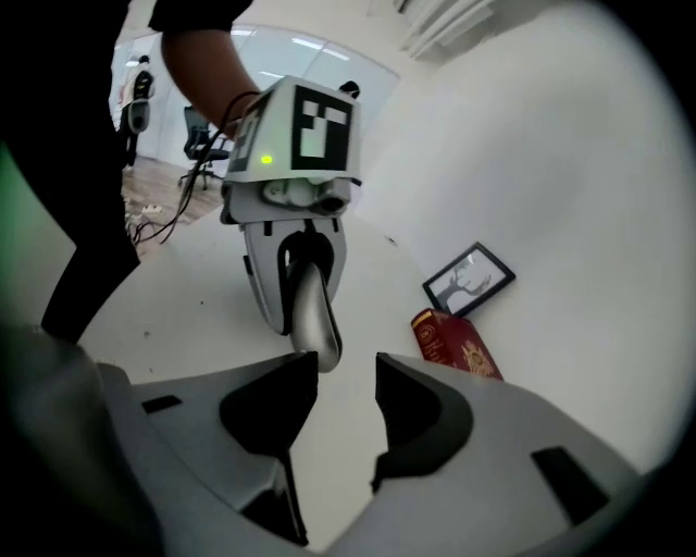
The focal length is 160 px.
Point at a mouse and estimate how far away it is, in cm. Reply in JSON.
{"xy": [310, 306], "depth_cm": 13.1}
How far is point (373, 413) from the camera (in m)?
0.146
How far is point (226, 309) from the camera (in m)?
0.150
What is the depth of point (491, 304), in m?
0.309
